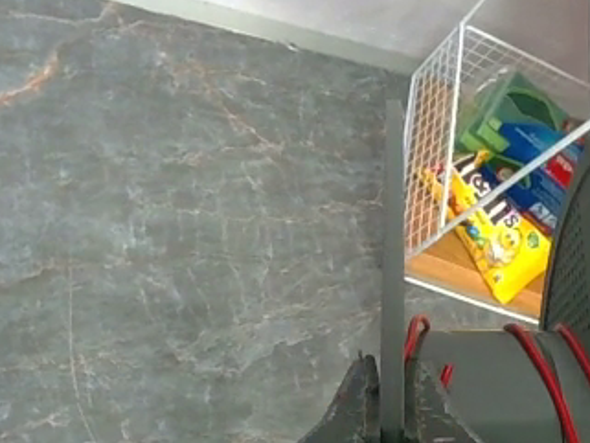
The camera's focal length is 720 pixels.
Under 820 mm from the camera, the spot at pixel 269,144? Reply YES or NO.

YES

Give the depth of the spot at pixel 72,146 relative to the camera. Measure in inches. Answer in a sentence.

In this image, the depth of the spot at pixel 72,146 is roughly 20.3 in.

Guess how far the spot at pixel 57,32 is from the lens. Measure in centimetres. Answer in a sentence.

From the lens, the spot at pixel 57,32 is about 54.5 cm away.

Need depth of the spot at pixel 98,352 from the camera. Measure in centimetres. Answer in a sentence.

The spot at pixel 98,352 sits 46.5 cm from the camera.

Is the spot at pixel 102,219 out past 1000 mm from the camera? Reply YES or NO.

NO

